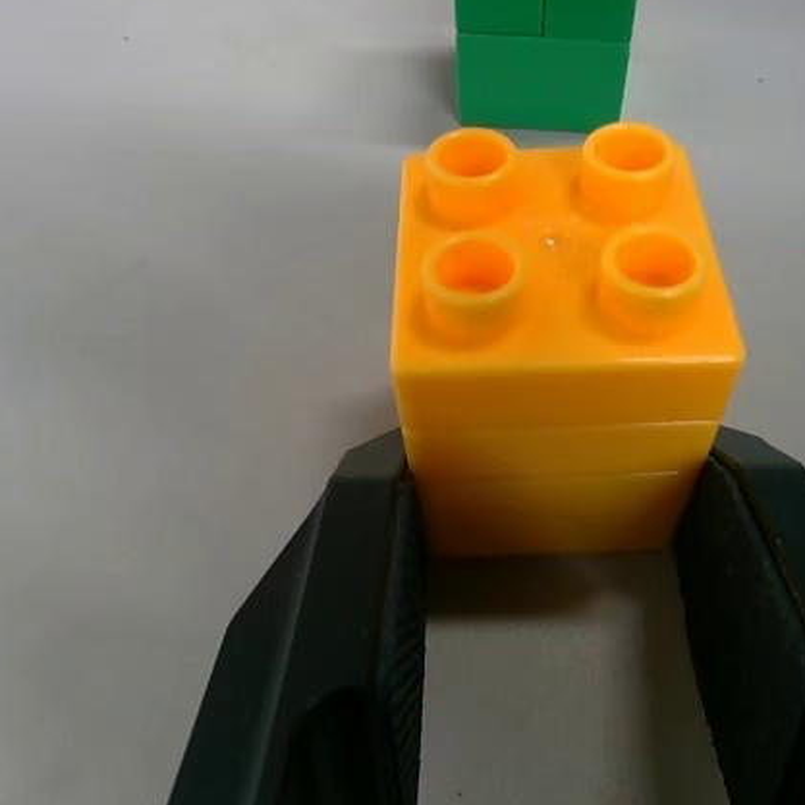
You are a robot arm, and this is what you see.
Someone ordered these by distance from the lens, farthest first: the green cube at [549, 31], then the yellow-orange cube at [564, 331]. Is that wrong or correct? correct
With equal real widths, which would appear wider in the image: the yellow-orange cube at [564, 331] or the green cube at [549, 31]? the yellow-orange cube
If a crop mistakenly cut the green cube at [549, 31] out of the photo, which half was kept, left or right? left
